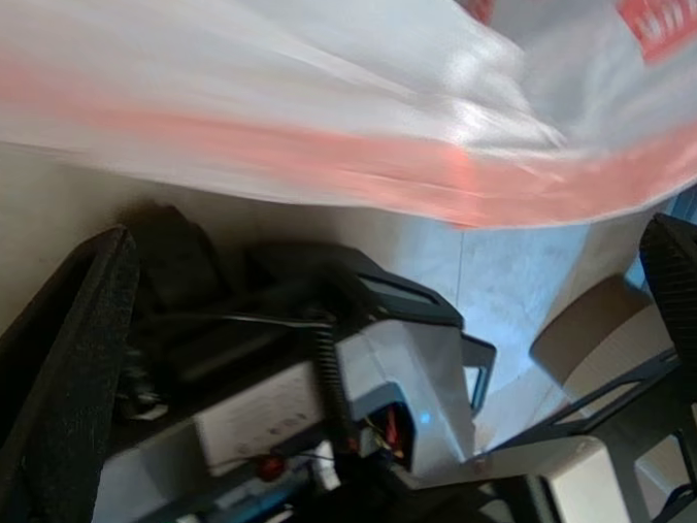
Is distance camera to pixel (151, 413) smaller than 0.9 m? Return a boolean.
True
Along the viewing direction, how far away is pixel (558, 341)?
Roughly 1.32 m
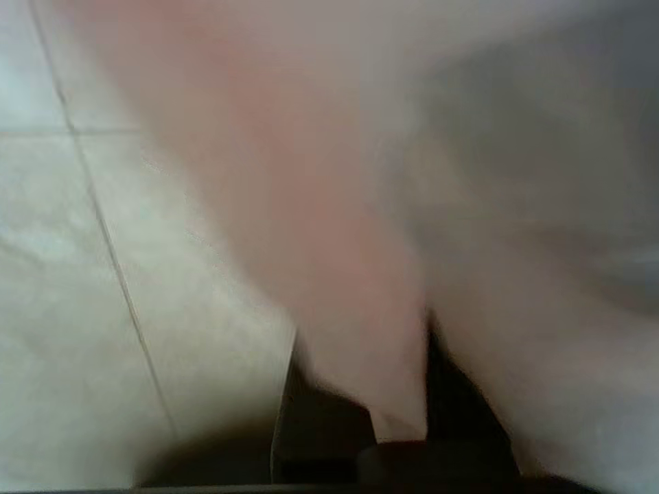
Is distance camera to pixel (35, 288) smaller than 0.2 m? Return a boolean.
False
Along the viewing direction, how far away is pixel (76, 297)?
Roughly 0.36 m
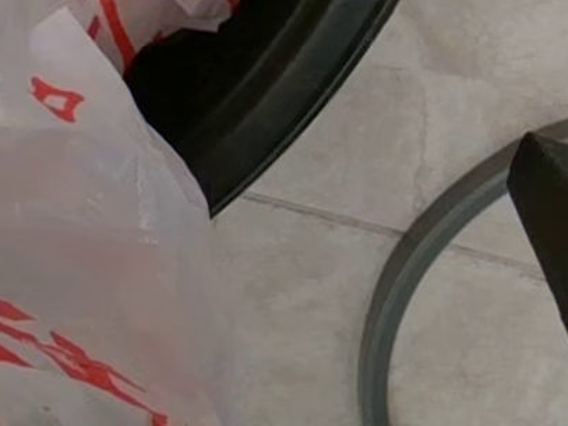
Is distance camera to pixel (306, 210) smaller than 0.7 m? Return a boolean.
True
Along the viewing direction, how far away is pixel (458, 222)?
Roughly 0.42 m
